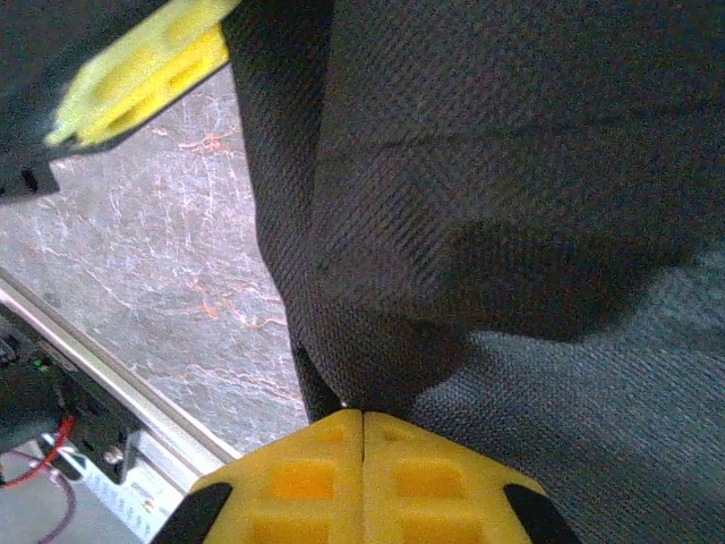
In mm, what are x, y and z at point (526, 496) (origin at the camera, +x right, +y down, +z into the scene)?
(22, 32, 61)

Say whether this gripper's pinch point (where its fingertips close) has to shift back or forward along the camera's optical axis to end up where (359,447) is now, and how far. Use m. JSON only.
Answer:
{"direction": "back", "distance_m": 0.018}

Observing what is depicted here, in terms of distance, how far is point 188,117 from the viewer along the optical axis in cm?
25.0

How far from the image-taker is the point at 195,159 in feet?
0.834

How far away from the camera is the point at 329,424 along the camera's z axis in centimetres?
8.3

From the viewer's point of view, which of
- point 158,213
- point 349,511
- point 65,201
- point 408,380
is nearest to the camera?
point 349,511

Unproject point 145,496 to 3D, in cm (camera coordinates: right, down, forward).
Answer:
(-18.1, 18.7, 35.9)

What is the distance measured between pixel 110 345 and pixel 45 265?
3.56 inches

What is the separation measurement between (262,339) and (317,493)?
0.196m

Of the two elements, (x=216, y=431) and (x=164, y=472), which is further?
(x=164, y=472)

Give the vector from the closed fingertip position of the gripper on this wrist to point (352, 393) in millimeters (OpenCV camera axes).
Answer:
(-3, -8, 2)

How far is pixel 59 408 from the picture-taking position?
359 millimetres

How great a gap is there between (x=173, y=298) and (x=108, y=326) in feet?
0.280

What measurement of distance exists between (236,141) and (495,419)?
7.89 inches

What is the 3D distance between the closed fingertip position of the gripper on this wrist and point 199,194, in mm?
207

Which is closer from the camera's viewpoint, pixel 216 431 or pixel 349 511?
pixel 349 511

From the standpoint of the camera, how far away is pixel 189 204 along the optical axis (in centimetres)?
26.4

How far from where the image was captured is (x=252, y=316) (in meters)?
0.261

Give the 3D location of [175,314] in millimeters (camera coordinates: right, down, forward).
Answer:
(-128, 31, 293)

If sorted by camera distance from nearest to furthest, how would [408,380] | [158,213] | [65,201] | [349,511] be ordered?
[349,511], [408,380], [158,213], [65,201]

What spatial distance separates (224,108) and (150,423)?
0.802 feet

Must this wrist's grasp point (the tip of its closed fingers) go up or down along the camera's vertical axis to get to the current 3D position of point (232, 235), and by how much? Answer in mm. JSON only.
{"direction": "up", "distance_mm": 54}

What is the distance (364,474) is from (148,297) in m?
0.279

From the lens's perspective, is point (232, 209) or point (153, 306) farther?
point (153, 306)

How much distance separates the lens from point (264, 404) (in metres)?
0.272

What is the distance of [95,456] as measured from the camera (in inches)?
14.21

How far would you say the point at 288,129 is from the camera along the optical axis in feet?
0.266
